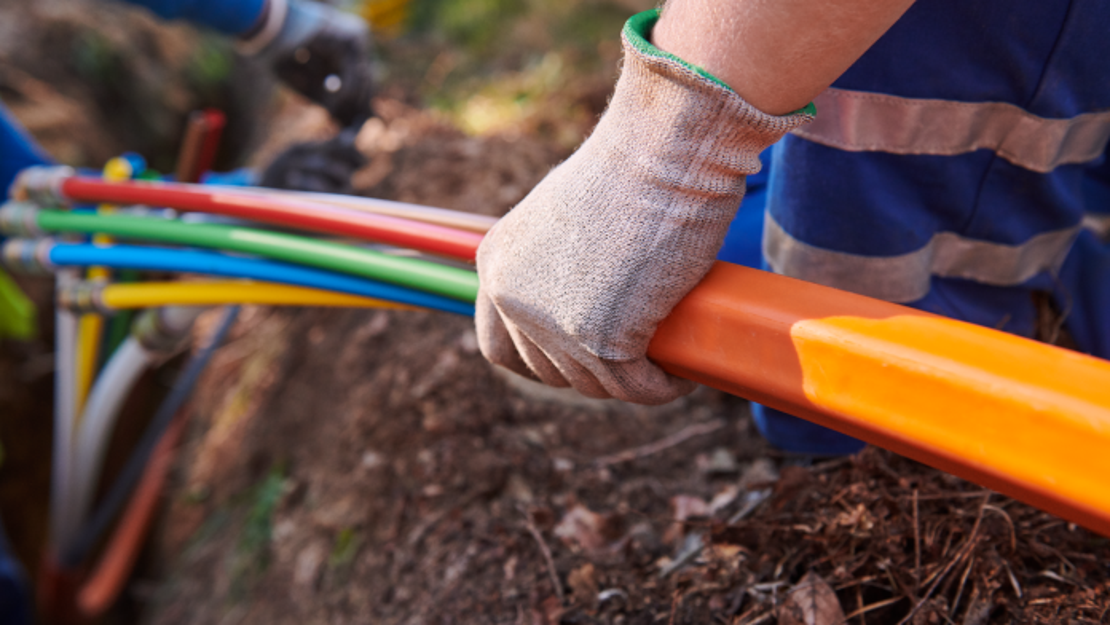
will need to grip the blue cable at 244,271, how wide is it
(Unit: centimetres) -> I'd estimate 1.1 cm.
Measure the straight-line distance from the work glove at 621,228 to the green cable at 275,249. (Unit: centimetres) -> I'd say 24.8 cm.
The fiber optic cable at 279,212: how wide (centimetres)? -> I'd say 1.4 cm.
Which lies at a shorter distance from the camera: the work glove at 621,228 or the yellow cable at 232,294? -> the work glove
